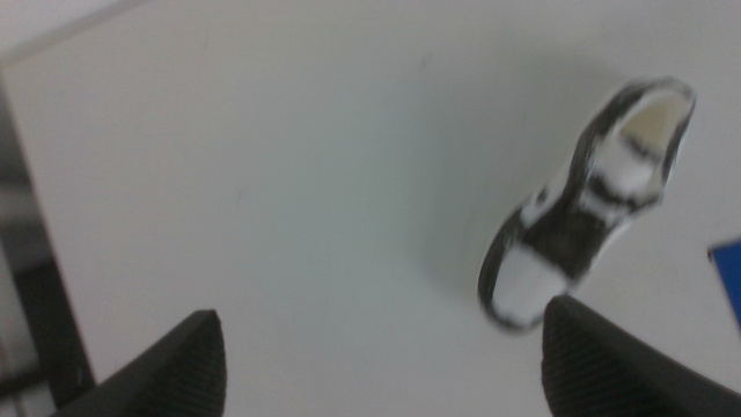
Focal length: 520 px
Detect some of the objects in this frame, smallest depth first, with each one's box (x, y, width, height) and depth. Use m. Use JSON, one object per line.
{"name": "black and white shoe", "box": [478, 79, 217, 251], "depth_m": 0.271}
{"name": "blue object", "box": [710, 241, 31, 86], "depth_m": 0.319}

